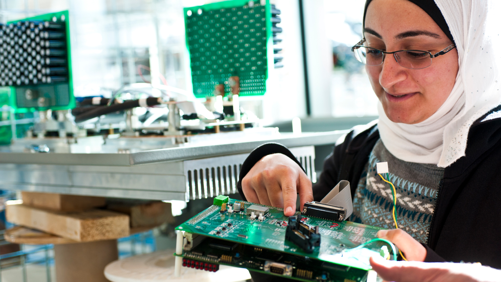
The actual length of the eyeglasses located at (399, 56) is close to 0.143 metres.
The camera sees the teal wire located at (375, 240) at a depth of 0.698 metres.
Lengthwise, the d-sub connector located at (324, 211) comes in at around 0.056 metres.
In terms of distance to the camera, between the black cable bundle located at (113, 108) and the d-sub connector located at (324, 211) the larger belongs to the black cable bundle.
